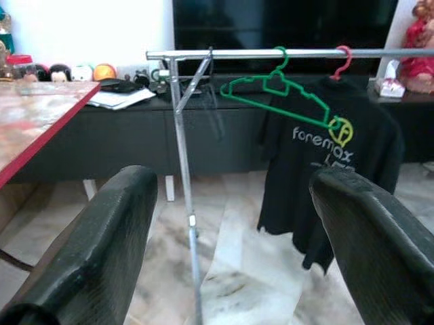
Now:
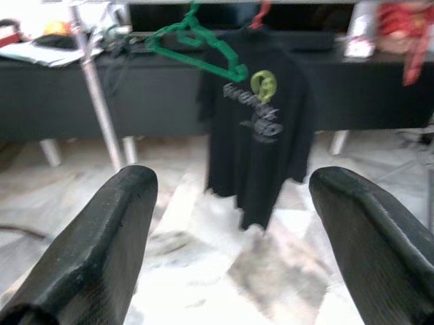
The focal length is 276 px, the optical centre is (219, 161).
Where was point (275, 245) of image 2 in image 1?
[335, 283]
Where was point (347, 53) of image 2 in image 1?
[382, 94]
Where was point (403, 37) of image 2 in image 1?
[431, 78]
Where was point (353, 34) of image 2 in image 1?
[385, 76]
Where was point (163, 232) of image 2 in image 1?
[218, 272]
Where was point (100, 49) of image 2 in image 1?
[153, 93]
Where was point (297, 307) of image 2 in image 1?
out of view
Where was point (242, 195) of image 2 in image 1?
[304, 233]
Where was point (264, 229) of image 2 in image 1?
[324, 268]
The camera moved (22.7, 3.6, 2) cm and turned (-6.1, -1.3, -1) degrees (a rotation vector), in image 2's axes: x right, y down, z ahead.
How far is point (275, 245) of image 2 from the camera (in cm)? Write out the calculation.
Same point in image 1: (335, 283)
Lens distortion: small
With the camera's turn undone = (335, 283) rotated by (6.1, 1.3, 1) degrees = (336, 252)
Parallax in x = 336 - 275 = 61 px
Pixels from centre = 336 - 219 = 117 px
Depth = (focal length × move right - pixels from centre × move ahead) / parallax = (276 × 22.7 - 117 × 2) / 61 = (6265.2 - 234) / 61 = 6031.2 / 61 = 98.9 cm
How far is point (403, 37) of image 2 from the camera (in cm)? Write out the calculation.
Same point in image 1: (431, 78)
Lens distortion: small
With the camera's turn undone = (431, 78) rotated by (6.1, 1.3, 1) degrees = (451, 47)
Parallax in x = 451 - 403 = 48 px
Pixels from centre = 451 - 219 = 232 px
Depth = (focal length × move right - pixels from centre × move ahead) / parallax = (276 × 22.7 - 232 × 2) / 48 = (6265.2 - 464) / 48 = 5801.2 / 48 = 120.9 cm
